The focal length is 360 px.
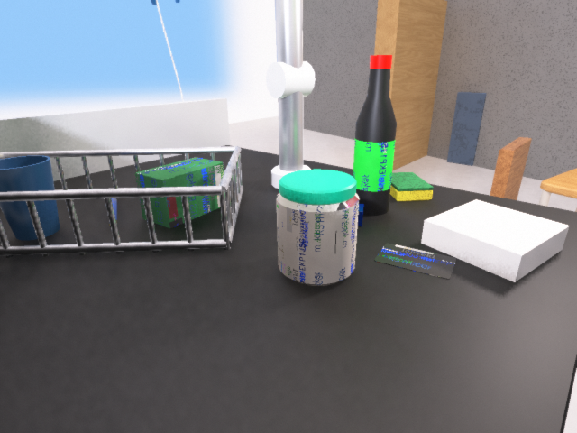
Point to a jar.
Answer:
(316, 225)

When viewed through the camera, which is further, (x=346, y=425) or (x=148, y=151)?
(x=148, y=151)

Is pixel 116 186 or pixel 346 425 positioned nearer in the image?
pixel 346 425

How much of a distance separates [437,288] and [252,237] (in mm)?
244

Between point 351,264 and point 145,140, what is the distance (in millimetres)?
705

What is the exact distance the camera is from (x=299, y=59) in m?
0.617

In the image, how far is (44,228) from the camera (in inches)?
20.14

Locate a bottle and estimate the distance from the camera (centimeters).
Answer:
(375, 140), 52.4 centimeters

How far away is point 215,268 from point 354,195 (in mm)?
183

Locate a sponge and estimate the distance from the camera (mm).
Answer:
(409, 188), 616 mm

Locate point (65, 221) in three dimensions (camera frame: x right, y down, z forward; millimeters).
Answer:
(-350, 8, 568)

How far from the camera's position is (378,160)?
21.06 inches

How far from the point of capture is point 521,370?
28.0 cm

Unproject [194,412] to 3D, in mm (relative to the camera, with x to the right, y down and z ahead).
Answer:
(-65, 135, 250)

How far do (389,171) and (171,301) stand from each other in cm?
36.1

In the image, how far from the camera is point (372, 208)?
565 millimetres

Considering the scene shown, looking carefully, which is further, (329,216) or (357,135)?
(357,135)

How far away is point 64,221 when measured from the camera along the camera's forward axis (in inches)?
22.36

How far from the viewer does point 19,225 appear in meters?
0.496

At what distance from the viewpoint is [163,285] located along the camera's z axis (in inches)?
15.61

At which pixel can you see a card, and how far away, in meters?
(416, 260), 0.437 meters
